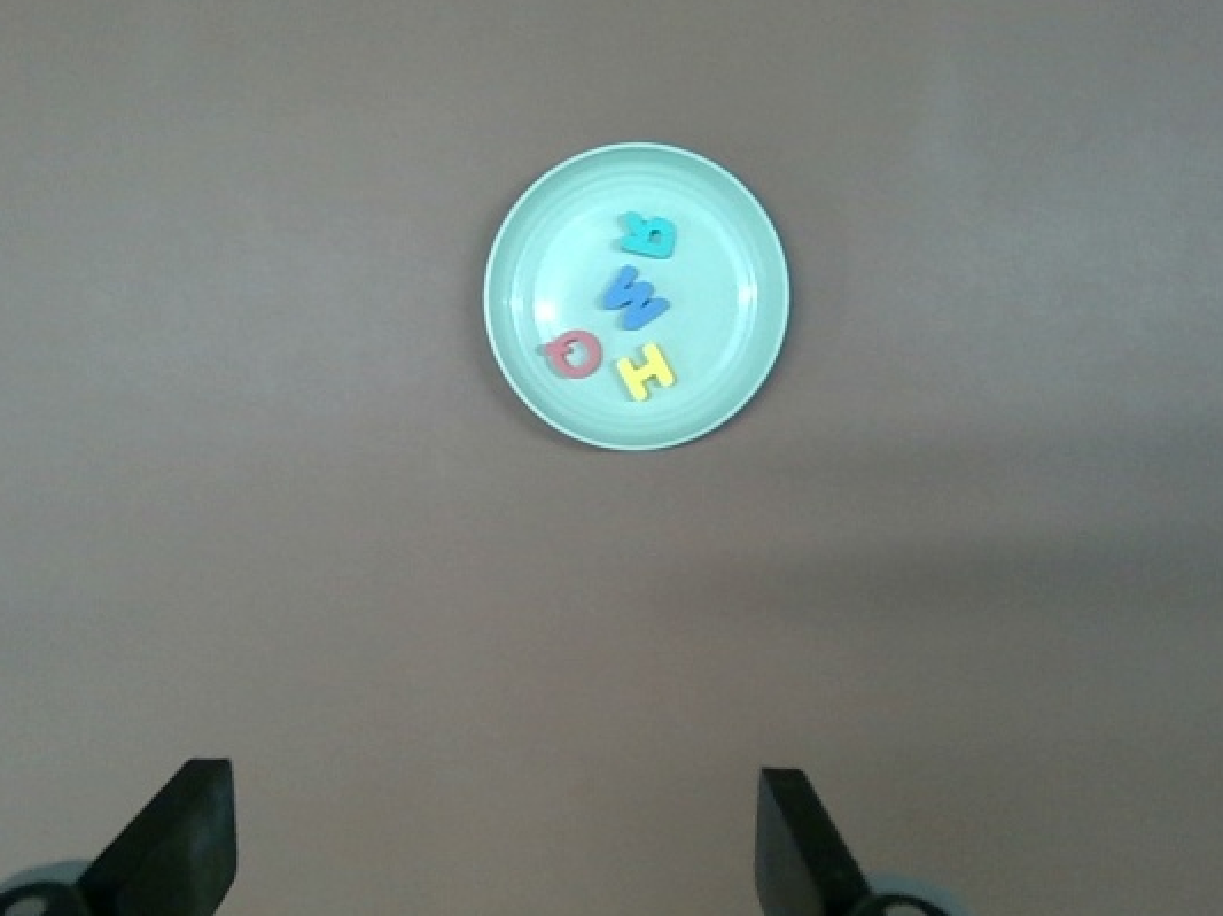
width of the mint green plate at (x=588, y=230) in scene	7.9 inches.
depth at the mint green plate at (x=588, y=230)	23.6 inches.
